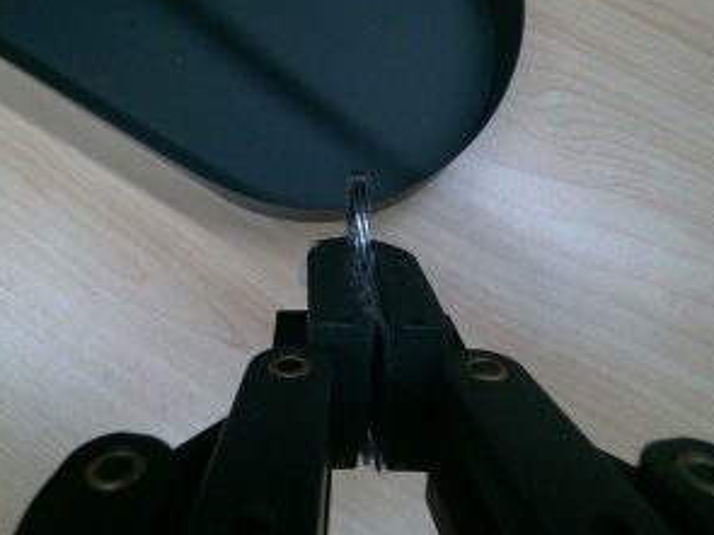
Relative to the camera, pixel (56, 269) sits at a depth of 8 inches.
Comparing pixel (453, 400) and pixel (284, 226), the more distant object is pixel (284, 226).
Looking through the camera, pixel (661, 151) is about 9 inches away.
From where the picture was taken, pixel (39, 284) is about 8 inches away.
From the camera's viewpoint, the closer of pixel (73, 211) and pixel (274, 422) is pixel (274, 422).
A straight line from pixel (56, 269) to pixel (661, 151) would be 10 inches long.
